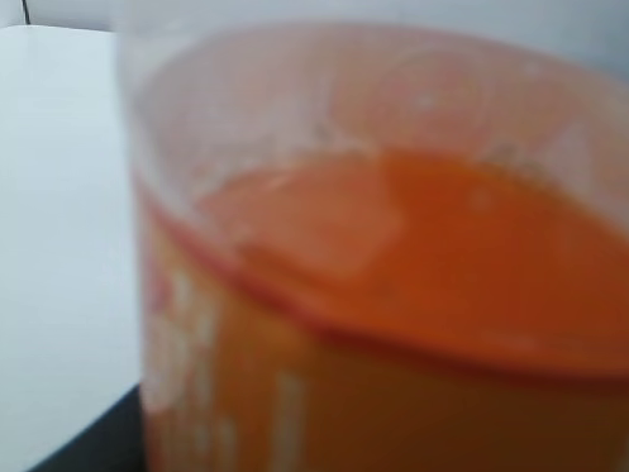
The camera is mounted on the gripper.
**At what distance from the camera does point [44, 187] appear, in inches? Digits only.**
15.6

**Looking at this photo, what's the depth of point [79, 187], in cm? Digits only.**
39.7

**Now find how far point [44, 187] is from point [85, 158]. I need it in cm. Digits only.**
4.1

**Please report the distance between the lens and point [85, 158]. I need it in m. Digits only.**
0.429

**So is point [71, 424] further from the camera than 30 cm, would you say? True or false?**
False.

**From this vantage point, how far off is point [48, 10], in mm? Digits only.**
668

